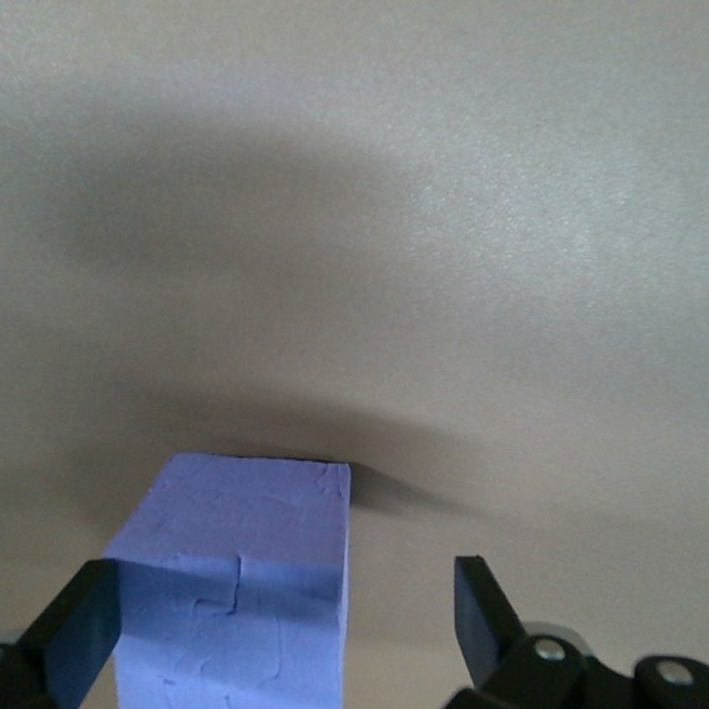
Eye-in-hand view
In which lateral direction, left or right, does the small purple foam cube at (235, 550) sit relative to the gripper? The small purple foam cube at (235, 550)? left.
